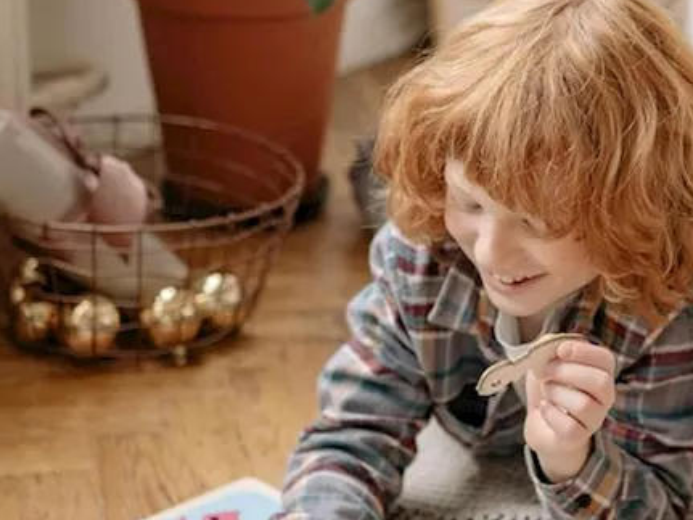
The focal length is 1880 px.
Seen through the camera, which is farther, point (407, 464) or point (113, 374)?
point (113, 374)

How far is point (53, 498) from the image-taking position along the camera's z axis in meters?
1.34

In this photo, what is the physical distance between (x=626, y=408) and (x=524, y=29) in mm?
282

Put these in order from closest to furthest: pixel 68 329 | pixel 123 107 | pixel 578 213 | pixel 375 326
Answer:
pixel 578 213 < pixel 375 326 < pixel 68 329 < pixel 123 107

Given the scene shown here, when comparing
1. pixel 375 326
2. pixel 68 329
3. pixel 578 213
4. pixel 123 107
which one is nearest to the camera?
pixel 578 213

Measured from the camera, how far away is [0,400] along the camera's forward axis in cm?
149

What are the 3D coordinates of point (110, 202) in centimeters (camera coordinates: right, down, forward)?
(-19, -5, 160)

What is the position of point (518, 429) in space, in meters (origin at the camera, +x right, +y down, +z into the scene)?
(0.12, 0.12, 1.32)

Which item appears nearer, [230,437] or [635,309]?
[635,309]

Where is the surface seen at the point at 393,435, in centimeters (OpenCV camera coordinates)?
(3, 12, 126)

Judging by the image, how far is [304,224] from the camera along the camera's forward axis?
1840 millimetres

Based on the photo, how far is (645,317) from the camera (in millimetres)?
1163

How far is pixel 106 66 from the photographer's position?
202 cm

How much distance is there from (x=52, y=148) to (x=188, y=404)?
0.25 m

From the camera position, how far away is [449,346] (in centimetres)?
123

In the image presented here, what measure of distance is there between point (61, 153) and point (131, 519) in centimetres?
39

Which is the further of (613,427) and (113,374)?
(113,374)

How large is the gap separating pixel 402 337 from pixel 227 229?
568mm

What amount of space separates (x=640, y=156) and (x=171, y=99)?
84 centimetres

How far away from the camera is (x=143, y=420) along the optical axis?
4.78ft

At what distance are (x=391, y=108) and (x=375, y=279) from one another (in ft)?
0.52

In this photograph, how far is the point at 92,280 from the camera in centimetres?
156

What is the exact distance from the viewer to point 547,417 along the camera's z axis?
1.09 meters
